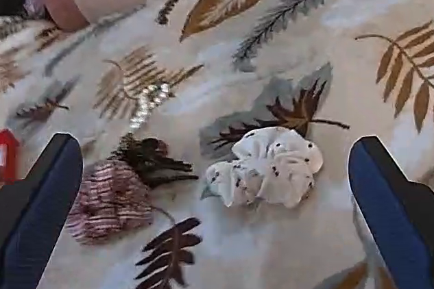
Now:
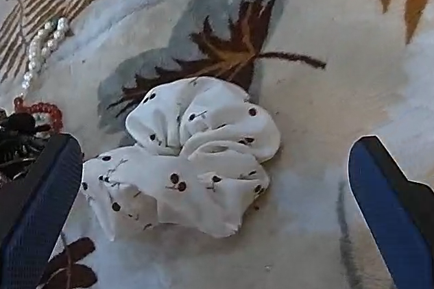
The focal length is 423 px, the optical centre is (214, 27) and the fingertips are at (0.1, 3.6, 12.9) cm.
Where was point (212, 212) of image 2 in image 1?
[289, 192]
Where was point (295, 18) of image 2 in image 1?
[334, 101]
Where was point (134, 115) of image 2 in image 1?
[238, 144]
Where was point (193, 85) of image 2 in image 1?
[277, 130]
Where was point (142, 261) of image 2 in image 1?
[234, 228]
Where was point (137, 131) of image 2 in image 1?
[239, 153]
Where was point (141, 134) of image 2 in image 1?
[242, 154]
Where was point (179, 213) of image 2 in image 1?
[273, 188]
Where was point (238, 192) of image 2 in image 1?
[302, 184]
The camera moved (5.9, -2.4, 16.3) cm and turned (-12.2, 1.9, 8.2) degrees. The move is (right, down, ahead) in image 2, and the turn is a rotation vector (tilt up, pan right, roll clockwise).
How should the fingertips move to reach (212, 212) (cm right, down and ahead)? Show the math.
Match in image 1: (289, 192)
Lens distortion: noticeable, but triangulation still works here
Without the rotation = (289, 192) rotated by (12.2, -1.9, -8.2) degrees = (286, 84)
Shift in y = 84 − 212 = -128 px
Pixels from centre = 84 − 27 = 57 px
Depth = (focal length × move down − pixels from centre × move ahead) ÷ shift = (423 × (-2.4) − 57 × 16.3) ÷ (-128) = (-1015.2 − 929.1) ÷ (-128) = -1944.3 ÷ (-128) = 15.2 cm
Right of the camera ≈ -0.1 cm
Down from the camera ≈ 7.1 cm
From the fingertips = (right, down, depth) − fingertips = (-0.1, 7.1, 15.2) − (0.1, 3.6, 12.9) = (-0.2, 3.5, 2.3) cm
Would closing now pinch that exact spot? no
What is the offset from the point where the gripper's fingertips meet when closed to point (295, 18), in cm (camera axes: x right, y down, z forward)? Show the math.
Match in image 1: (334, 101)
Lens distortion: too large to triangulate
Estimated depth ≈ 22.7 cm
Right of the camera = (x − centre x) × depth ÷ focal length = (295 − 214) × 22.7 ÷ 423 = 4.3 cm
Down from the camera = (y − centre y) × depth ÷ focal length = (18 − 27) × 22.7 ÷ 423 = -0.5 cm
From the fingertips = (right, down, depth) − fingertips = (4.3, -0.5, 22.7) − (0.1, 3.6, 12.9) = (4.2, -4.1, 9.8) cm
Would closing now pinch that exact spot? no
